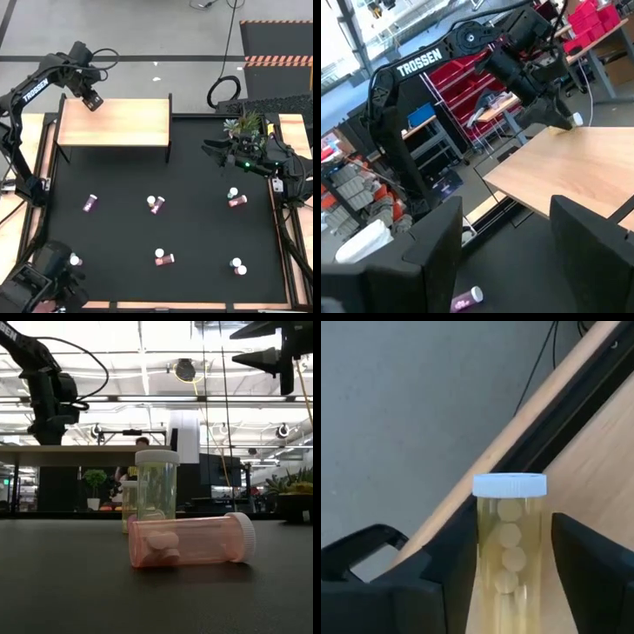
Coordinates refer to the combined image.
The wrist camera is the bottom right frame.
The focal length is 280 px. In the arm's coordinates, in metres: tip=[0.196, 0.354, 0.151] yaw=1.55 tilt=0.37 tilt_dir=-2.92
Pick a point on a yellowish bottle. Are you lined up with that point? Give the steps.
Yellowish bottle: at (509, 549)
Going straight down, the gripper lands at: (516, 529)
Gap right in the picture ≈ -0.002 m
Gap up in the picture ≈ -0.004 m
Picture right, in the arm's axes = (cos(yaw), sin(yaw)) = (cos(1.55), sin(1.55)) = (0.021, 1.000)
Picture up, in the arm's axes = (-sin(yaw), cos(yaw)) = (-1.000, 0.021)
Move = gap right · picture right + gap up · picture up = -0.002 · (0.021, 1.000) + (-0.004) · (-1.000, 0.021) = (0.004, -0.002) m
New position = tip + move = (0.196, 0.354) + (0.004, -0.002) = (0.200, 0.352) m
Distance to move = √(0.004² + (-0.002)²) = 0.004 m
Lined up (within 0.02 m)? 0.004 < 0.02, so yes
